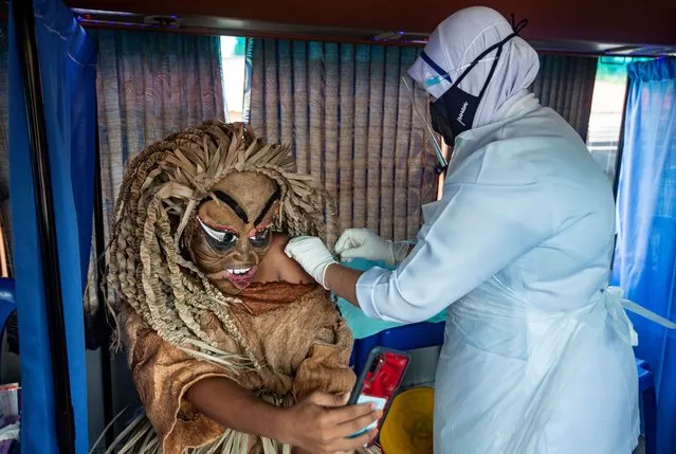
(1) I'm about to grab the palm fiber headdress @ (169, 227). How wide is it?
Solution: About 1.4 ft.
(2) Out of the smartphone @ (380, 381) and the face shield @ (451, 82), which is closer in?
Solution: The smartphone.
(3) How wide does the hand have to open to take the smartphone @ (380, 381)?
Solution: About 0.2 ft.
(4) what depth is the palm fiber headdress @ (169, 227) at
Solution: About 4.8 ft.
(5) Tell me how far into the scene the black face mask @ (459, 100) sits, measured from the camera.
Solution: About 5.0 ft.
